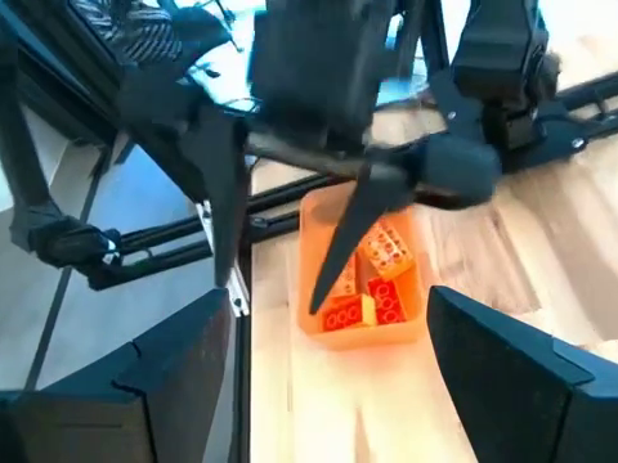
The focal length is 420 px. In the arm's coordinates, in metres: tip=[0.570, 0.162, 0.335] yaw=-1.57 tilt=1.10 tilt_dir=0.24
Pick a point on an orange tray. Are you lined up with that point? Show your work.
Orange tray: pixel (325, 201)
Going straight down, the gripper lands: below the picture
Error right in the picture ≈ -0.091 m
Error up in the picture ≈ 0.300 m
Picture right, in the arm's axes = (cos(yaw), sin(yaw)) = (cos(-1.57), sin(-1.57)) = (0.001, -1.000)
Picture up, in the arm's axes = (-sin(yaw), cos(yaw)) = (1.000, 0.001)
Move = error right × picture right + error up × picture up = -0.091 × (0.001, -1.000) + 0.300 × (1.000, 0.001) = (0.300, 0.091) m
Target = tip + move = (0.570, 0.162) + (0.300, 0.091) = (0.870, 0.253) m
Distance to move = √(0.300² + 0.091²) = 0.313 m
Lined up (within 0.02 m)? 0.313 ≥ 0.02, so no
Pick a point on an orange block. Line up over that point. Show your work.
Orange block: pixel (384, 250)
Going straight down, the gripper lands: below the picture
Error right in the picture ≈ -0.033 m
Error up in the picture ≈ 0.220 m
Picture right, in the arm's axes = (cos(yaw), sin(yaw)) = (cos(-1.57), sin(-1.57)) = (0.001, -1.000)
Picture up, in the arm's axes = (-sin(yaw), cos(yaw)) = (1.000, 0.001)
Move = error right × picture right + error up × picture up = -0.033 × (0.001, -1.000) + 0.220 × (1.000, 0.001) = (0.220, 0.033) m
Target = tip + move = (0.570, 0.162) + (0.220, 0.033) = (0.790, 0.195) m
Distance to move = √(0.220² + 0.033²) = 0.222 m
Lined up to begin with (within 0.02 m)? 0.222 ≥ 0.02, so no
